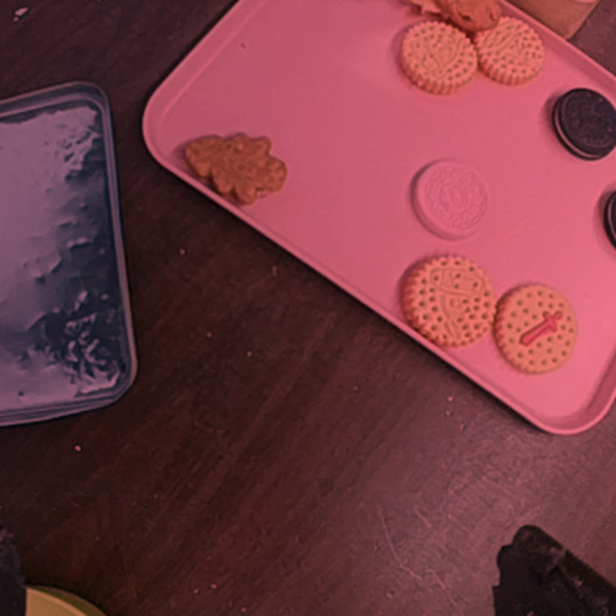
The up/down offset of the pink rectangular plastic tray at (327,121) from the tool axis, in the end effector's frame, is 1 inch up.
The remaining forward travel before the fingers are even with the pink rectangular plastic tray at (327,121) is 10 inches.
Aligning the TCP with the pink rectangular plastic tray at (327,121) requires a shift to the right.
